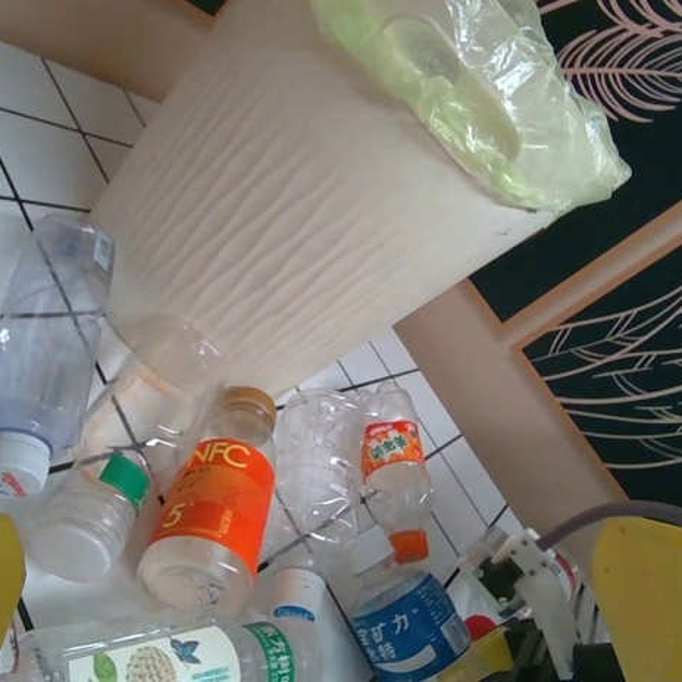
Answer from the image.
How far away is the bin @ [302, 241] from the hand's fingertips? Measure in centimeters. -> Roughly 25.4 centimeters.
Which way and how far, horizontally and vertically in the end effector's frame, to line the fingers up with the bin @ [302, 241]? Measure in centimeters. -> Left: 0.1 centimeters / down: 2.9 centimeters.
